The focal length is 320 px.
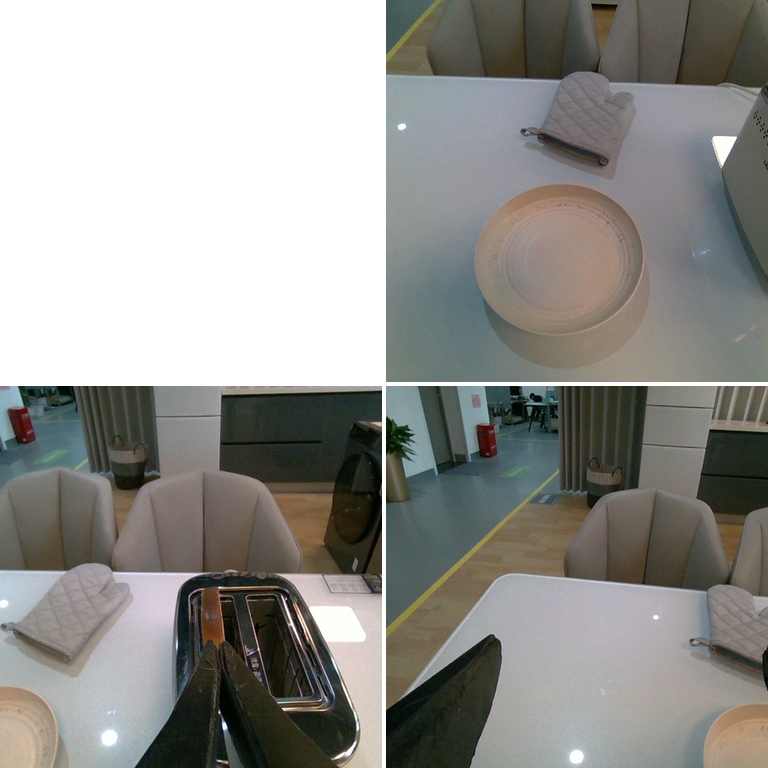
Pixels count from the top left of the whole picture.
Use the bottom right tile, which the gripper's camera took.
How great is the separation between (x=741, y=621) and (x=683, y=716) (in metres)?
0.262

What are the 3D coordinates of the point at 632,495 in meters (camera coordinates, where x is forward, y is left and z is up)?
(0.871, -0.156, 0.225)

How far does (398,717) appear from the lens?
67mm

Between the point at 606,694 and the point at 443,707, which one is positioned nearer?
the point at 443,707

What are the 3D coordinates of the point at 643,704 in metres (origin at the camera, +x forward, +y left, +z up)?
(0.496, -0.106, -0.204)

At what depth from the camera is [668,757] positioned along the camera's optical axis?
417 millimetres

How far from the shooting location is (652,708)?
1.604 feet

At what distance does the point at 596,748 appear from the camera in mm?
437

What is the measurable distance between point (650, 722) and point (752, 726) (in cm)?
14.8

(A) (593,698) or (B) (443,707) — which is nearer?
(B) (443,707)

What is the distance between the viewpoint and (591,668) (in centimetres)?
57.0

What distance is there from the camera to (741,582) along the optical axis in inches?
31.59

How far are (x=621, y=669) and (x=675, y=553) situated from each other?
0.428m

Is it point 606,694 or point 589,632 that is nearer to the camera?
point 606,694

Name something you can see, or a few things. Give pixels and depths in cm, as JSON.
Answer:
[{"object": "table", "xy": [586, 648], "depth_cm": 61.8}]

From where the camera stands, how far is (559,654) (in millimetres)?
607

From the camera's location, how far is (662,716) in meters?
0.474

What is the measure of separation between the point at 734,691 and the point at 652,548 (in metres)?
0.475
